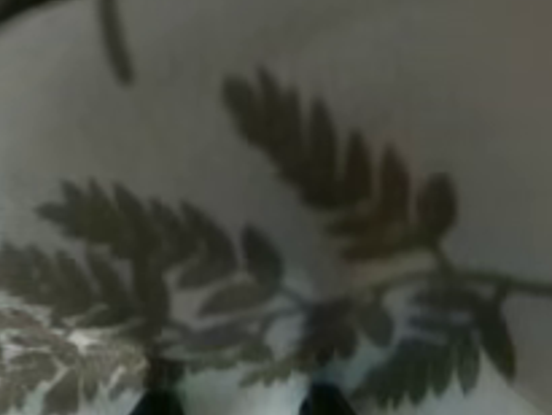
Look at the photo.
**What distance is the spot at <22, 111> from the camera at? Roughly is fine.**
8 cm

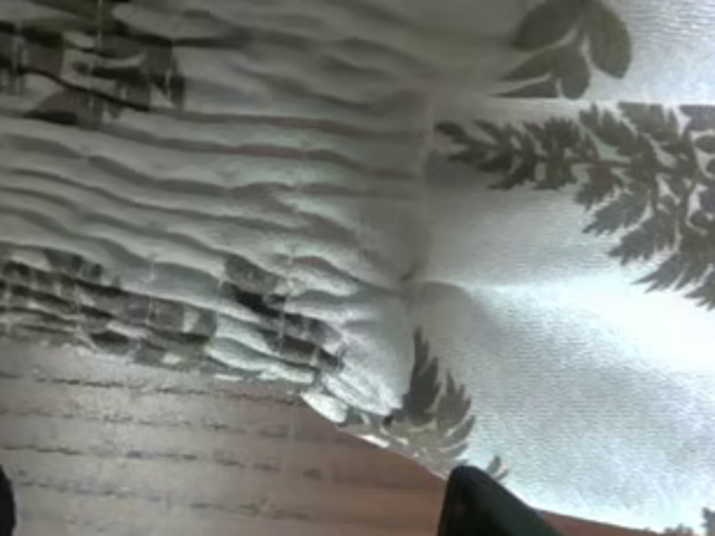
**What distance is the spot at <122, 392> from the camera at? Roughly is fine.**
12 cm

